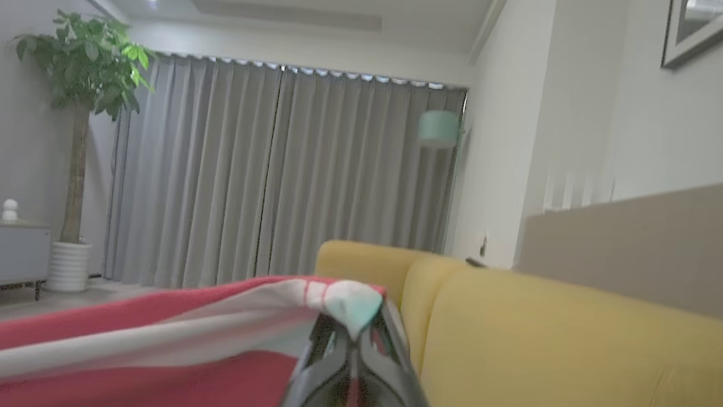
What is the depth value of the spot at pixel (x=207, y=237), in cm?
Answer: Roughly 357.6 cm.
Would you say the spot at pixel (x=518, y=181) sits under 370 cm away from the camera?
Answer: Yes.
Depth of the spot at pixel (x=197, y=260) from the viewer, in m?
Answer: Roughly 3.553 m.
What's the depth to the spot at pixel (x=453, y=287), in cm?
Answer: Roughly 120.1 cm.
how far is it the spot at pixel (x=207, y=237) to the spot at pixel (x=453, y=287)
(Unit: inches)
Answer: 112.8 in or so.
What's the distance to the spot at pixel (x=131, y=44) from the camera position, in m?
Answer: Looks like 3.051 m.
